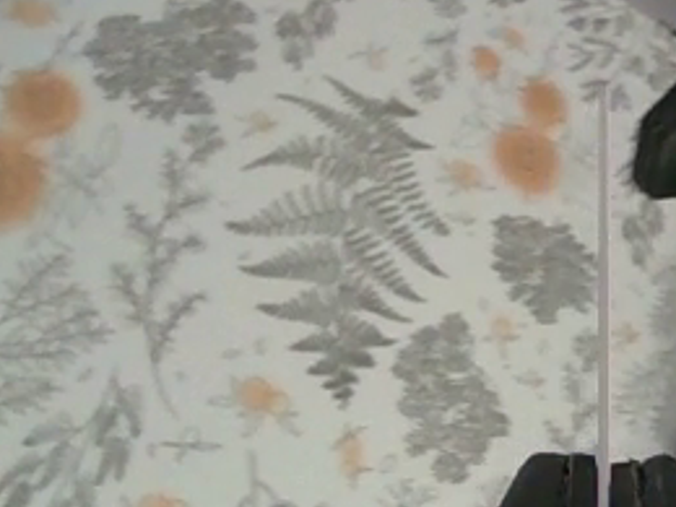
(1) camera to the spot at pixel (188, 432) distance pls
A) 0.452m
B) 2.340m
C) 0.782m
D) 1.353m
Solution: A
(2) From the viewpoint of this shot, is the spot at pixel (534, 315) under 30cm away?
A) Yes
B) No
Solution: B
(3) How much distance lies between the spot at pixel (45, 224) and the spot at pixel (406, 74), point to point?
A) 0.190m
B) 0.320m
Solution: A
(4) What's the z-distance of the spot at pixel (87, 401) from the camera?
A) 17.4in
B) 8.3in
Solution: A
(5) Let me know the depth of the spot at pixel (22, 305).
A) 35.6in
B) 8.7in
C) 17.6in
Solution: C
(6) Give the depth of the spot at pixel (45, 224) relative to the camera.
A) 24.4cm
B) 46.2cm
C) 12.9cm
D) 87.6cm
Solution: B
